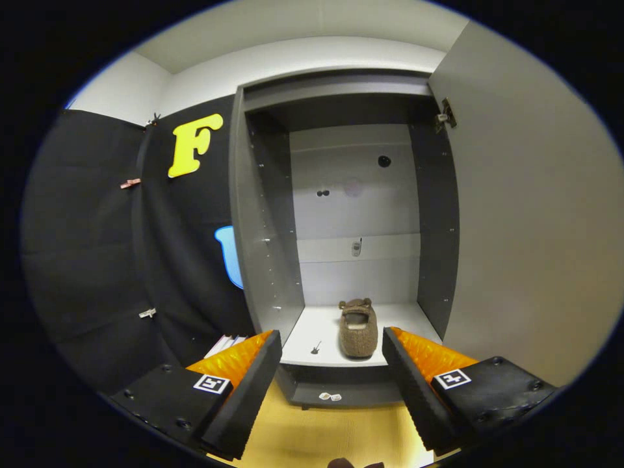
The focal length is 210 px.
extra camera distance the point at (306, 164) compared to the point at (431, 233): 14.1 cm
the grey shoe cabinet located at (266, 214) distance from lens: 40.2 cm
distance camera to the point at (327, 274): 58.0 cm
